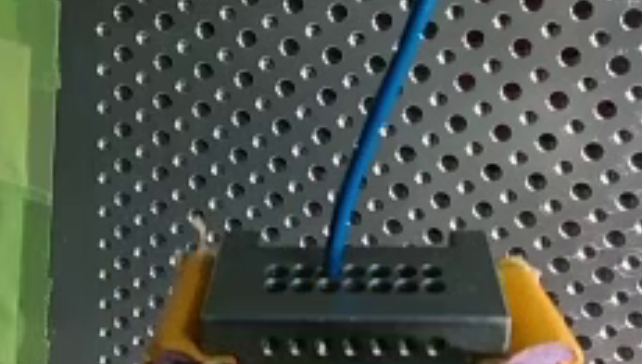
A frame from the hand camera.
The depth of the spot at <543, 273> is 39.7 cm.
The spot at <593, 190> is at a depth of 37.1 cm.
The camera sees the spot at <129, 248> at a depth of 45.0 cm.
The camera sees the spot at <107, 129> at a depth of 41.9 cm.
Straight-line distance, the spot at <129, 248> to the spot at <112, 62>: 10.5 cm.
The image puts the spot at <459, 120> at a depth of 37.6 cm.
